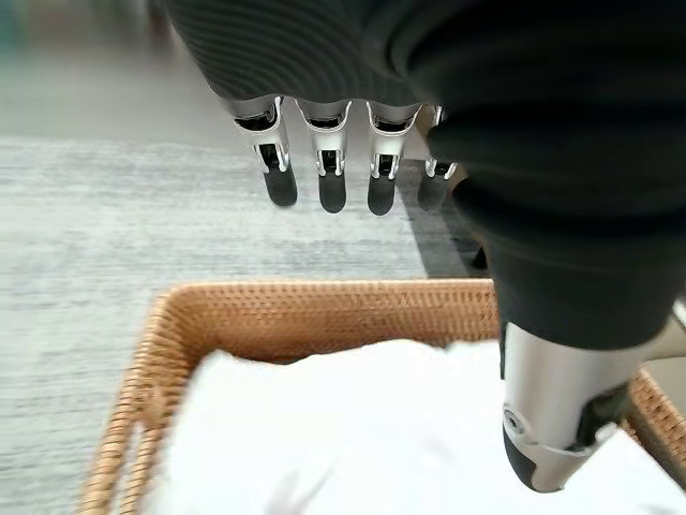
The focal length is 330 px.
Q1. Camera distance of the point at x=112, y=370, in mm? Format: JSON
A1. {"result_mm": 449}

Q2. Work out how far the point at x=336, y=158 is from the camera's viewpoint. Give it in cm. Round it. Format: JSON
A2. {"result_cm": 15}

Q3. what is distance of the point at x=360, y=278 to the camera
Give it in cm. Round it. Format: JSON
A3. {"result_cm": 64}

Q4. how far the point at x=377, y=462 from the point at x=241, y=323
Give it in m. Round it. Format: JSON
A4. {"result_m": 0.16}

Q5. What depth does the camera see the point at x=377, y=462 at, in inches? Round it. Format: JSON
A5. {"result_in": 8}

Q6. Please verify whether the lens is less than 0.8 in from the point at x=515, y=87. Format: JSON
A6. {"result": false}

